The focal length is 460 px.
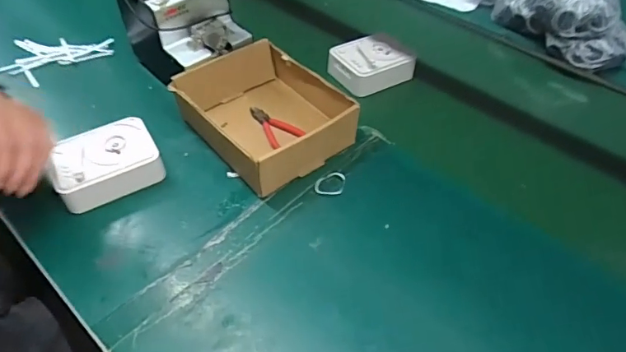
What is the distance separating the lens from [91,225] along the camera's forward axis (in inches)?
22.72

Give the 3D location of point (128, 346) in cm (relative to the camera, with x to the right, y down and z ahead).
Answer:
(-18.8, 17.4, 47.2)

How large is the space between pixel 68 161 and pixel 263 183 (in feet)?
0.804

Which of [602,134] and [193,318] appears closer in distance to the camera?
[193,318]

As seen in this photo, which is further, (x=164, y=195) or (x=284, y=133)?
(x=284, y=133)

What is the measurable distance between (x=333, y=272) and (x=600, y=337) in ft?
0.925

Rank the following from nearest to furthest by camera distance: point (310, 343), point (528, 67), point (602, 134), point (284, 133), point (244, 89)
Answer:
point (310, 343) < point (284, 133) < point (244, 89) < point (602, 134) < point (528, 67)

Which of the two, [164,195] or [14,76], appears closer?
[164,195]

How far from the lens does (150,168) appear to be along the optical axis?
0.606 m

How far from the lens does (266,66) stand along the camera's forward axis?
29.04 inches

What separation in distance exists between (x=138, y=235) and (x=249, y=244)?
0.138 metres

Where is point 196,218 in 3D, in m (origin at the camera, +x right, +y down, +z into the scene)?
(-0.146, 0.053, 0.580)

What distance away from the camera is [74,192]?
0.565 meters

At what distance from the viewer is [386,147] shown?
66.2 centimetres

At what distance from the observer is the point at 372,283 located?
0.525m

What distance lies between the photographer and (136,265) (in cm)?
53.8

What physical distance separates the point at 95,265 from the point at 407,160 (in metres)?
0.421

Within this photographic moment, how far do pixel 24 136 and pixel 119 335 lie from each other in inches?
9.04

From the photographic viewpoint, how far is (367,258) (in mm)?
543

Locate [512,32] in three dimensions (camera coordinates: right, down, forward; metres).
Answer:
(0.378, -0.272, 0.876)

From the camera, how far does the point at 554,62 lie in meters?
0.848

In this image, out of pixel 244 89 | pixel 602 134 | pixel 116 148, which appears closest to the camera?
pixel 116 148

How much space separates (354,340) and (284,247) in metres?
0.135
